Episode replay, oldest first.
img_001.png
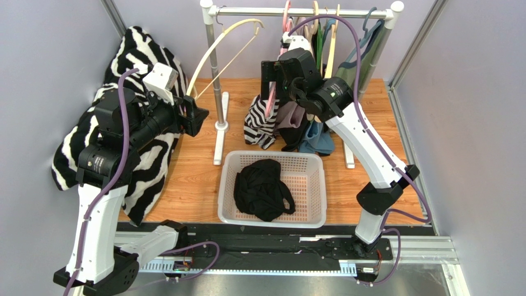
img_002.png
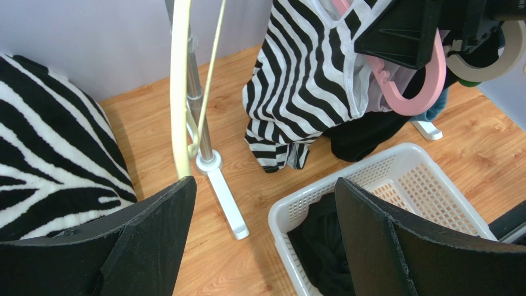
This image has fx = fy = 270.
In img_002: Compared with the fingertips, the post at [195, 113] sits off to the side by 0.11 m to the left.
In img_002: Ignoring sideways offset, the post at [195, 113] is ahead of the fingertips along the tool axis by 0.24 m.
